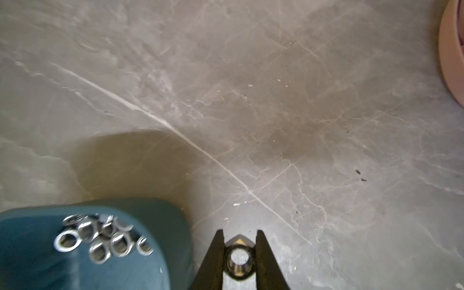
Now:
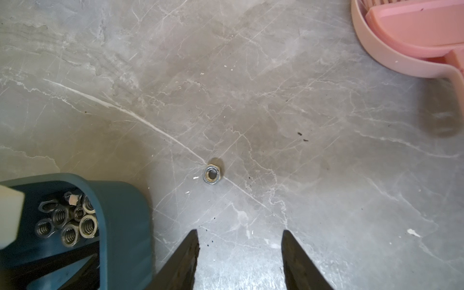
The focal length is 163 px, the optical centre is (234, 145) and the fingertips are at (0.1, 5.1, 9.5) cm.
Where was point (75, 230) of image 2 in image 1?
[105, 247]
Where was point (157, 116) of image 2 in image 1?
[193, 129]
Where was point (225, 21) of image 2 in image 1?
[283, 22]
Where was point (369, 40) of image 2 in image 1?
[458, 77]
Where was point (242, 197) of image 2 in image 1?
[287, 231]
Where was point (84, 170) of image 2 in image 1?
[107, 179]
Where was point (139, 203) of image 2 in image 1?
[180, 227]
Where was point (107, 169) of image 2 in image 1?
[134, 182]
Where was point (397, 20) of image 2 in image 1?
out of view
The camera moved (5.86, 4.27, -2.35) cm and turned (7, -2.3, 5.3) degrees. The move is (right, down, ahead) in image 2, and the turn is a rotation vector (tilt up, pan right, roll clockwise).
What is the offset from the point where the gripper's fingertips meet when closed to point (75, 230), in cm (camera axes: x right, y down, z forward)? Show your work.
Match in image 1: (105, 247)
Lens distortion: small
Without the rotation = (105, 247) rotated by (-7, 2.3, -5.3) degrees = (115, 286)
Parallax in y = 286 - 230 = 56 px
Pixels from centre = 286 - 145 = 141 px
Depth = (focal length * move down - pixels from centre * move ahead) / parallax = (163 * 4.27 - 141 * (-2.35)) / 56 = (696.01 - (-331.35)) / 56 = 1027.36 / 56 = 18.3 cm
Right of the camera: about -18.0 cm
Down from the camera: about 9.0 cm
From the fingertips = (right, down, depth) - fingertips = (-18.0, 9.0, 18.3) - (0.1, 5.1, 9.5) = (-18.1, 3.9, 8.8) cm
Is that point where the fingertips would close? no
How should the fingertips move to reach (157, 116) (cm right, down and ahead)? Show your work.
Match in image 1: (193, 129)
Lens distortion: small
Without the rotation = (193, 129) rotated by (-7, 2.3, -5.3) degrees = (200, 152)
Parallax in x = 200 - 157 = 43 px
Pixels from centre = 200 - 234 = -34 px
Depth = (focal length * move right - pixels from centre * move ahead) / parallax = (163 * 5.86 - (-34) * (-2.35)) / 43 = (955.18 - 79.9) / 43 = 875.28 / 43 = 20.4 cm
Right of the camera: about -9.7 cm
Down from the camera: about -3.4 cm
From the fingertips = (right, down, depth) - fingertips = (-9.7, -3.4, 20.4) - (0.1, 5.1, 9.5) = (-9.8, -8.5, 10.9) cm
Is that point where the fingertips would close? no
